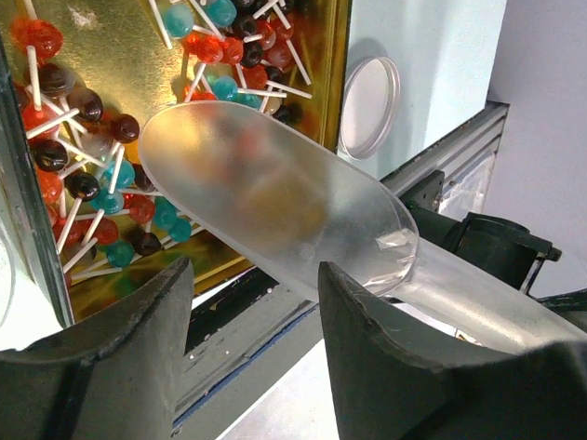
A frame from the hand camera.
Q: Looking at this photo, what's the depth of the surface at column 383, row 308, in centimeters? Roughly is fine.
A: around 10cm
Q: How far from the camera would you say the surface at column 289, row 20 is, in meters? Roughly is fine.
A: around 0.23m
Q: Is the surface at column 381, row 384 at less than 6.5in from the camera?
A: yes
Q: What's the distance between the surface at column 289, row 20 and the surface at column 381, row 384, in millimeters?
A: around 211mm
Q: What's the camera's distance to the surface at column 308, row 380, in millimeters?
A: around 458mm
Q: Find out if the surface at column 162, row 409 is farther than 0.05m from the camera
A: yes
